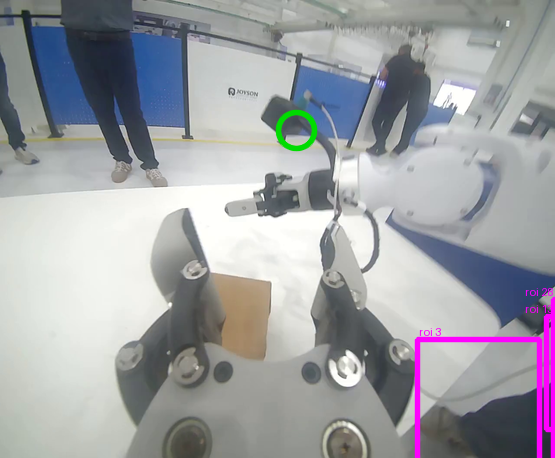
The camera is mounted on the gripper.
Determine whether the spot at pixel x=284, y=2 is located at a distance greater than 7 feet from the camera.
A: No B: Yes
B
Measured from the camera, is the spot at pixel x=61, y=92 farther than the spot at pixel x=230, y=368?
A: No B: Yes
B
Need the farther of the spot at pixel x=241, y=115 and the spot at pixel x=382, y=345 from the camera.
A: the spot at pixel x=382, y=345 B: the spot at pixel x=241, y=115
B
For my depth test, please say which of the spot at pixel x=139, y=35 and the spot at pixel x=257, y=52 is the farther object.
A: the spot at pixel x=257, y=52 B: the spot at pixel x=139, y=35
A
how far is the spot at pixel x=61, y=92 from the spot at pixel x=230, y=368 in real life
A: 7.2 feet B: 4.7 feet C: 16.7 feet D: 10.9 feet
D
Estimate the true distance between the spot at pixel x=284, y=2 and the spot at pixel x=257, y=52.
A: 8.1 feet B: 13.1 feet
A
